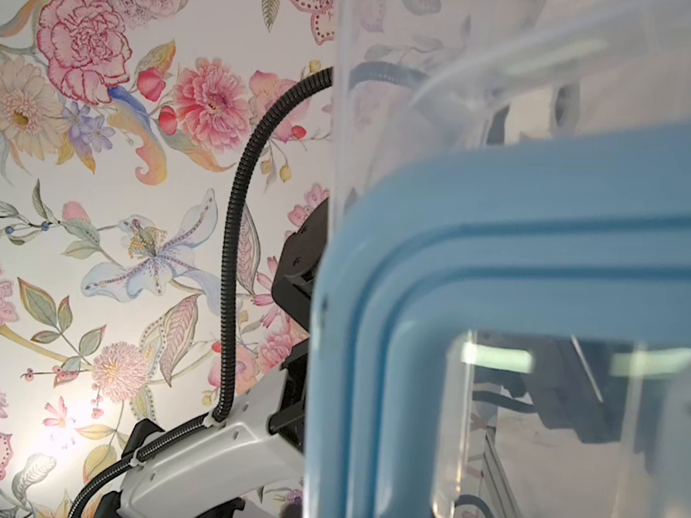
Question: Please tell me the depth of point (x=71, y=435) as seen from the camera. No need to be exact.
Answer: 91 cm.

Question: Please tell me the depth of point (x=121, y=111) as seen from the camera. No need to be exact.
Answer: 81 cm.

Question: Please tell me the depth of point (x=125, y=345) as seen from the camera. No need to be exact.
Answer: 88 cm.

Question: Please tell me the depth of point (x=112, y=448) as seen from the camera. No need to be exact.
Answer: 91 cm.

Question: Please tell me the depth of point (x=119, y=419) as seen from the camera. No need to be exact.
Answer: 90 cm.

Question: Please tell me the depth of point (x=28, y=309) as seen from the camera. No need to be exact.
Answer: 88 cm.

